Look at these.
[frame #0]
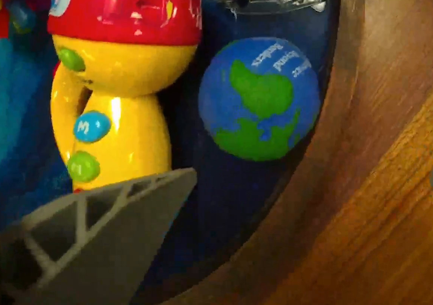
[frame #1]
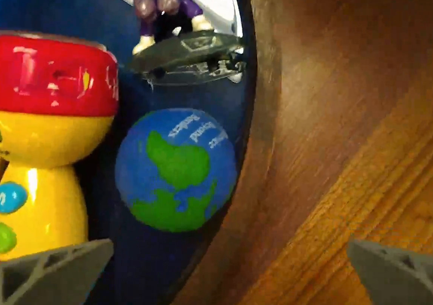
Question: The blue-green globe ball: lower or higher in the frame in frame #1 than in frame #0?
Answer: lower

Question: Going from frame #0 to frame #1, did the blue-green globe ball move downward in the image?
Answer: yes

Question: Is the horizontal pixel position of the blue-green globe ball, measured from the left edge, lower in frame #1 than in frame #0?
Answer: yes

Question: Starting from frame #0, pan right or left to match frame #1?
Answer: right

